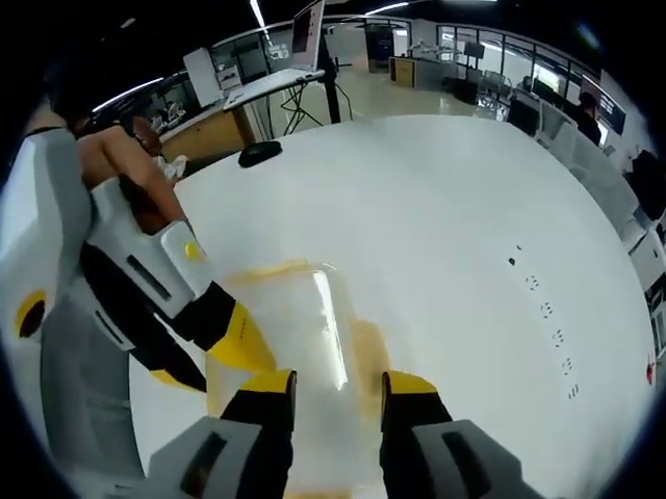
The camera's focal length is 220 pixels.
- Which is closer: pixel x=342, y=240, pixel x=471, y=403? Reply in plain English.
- Pixel x=471, y=403 sits closer.
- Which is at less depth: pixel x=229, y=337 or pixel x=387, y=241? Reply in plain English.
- The closer one is pixel x=229, y=337.
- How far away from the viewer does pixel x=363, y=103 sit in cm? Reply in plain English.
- Pixel x=363, y=103 sits about 256.1 cm away.
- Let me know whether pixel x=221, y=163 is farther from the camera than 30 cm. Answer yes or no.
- yes
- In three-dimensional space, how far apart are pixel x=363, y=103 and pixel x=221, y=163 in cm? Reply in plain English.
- 310.8 cm or so.
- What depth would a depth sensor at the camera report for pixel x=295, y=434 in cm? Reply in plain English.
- Its depth is about 15.8 cm.
